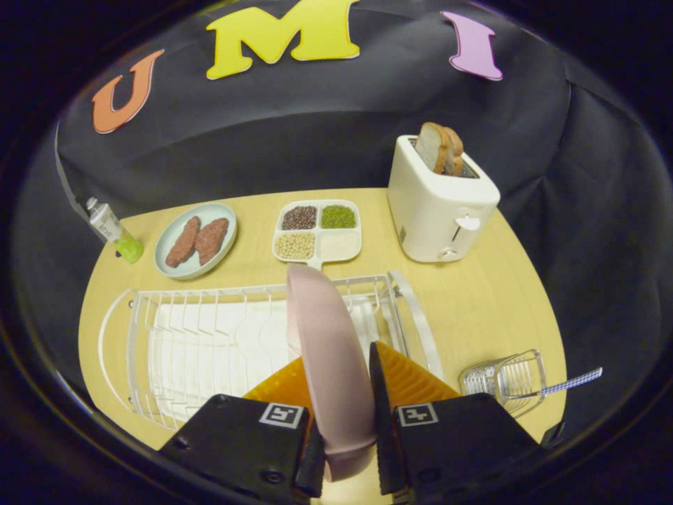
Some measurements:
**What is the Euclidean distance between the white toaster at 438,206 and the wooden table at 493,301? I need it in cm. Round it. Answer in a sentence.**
Measured in 3D, the distance from the white toaster at 438,206 to the wooden table at 493,301 is 22 cm.

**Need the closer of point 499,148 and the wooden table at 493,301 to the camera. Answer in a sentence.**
Between point 499,148 and the wooden table at 493,301, the one that comes first in depth is the wooden table at 493,301.

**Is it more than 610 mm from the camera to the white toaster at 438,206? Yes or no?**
no

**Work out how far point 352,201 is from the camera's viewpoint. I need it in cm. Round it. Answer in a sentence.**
Point 352,201 appears at a camera distance of 52 cm.

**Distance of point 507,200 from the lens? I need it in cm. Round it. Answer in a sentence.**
Along the camera's viewing axis, point 507,200 is 67 cm out.

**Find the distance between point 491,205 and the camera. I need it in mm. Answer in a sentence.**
The depth of point 491,205 is 262 mm.

